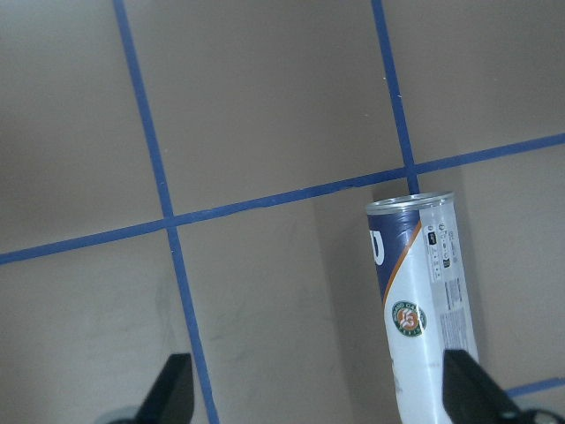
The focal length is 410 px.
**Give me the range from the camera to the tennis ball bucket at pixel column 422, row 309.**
About 0.331 metres

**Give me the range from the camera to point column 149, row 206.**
About 0.390 metres

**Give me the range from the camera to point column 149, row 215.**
About 0.390 metres

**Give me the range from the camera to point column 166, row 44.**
About 0.382 metres

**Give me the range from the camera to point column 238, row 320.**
About 0.398 metres

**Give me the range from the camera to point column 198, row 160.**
About 0.388 metres

